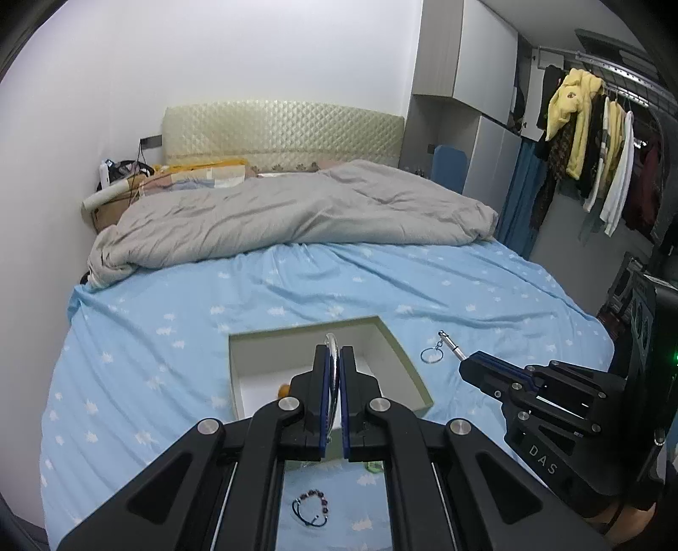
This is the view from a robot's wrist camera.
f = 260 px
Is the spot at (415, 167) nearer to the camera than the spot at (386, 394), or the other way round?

spot at (386, 394)

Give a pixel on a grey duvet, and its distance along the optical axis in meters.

(296, 216), 0.8 m

